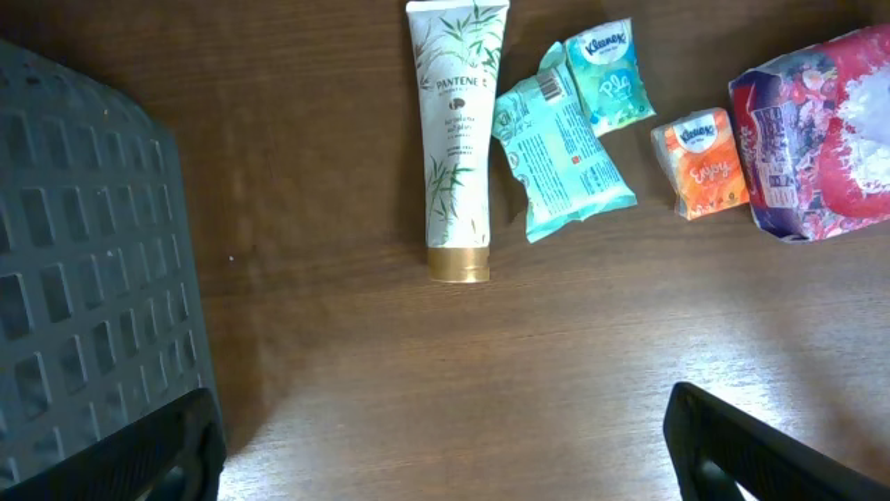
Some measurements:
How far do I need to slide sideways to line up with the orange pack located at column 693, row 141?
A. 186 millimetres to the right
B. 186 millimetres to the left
A
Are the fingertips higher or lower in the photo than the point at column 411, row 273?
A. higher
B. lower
B
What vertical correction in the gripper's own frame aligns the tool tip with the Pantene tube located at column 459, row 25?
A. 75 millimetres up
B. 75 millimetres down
A
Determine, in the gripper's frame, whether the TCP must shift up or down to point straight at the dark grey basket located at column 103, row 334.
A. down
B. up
A
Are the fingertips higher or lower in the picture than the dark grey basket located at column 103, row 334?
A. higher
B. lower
B
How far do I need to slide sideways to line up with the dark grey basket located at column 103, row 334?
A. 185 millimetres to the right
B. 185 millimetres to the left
B
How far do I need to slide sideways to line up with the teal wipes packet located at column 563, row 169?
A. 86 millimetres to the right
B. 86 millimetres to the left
A
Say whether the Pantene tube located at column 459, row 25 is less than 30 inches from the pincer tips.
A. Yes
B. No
A
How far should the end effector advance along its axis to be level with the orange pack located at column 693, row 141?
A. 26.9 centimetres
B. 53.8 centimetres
A
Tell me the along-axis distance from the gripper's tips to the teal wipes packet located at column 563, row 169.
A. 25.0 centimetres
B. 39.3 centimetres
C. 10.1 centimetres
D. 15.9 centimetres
A
